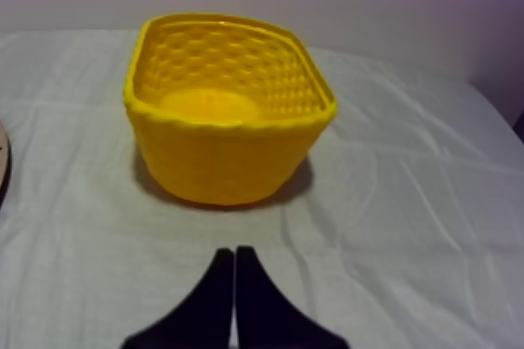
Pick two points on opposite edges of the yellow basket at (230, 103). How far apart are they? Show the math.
True size ≈ 16.3 cm
Edge pixels: (124, 95), (326, 126)
Apparent size = √((326 - 124)² + (126 - 95)²) = 204 px
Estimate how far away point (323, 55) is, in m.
0.623
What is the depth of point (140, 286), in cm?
26.7
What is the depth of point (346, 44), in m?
0.638
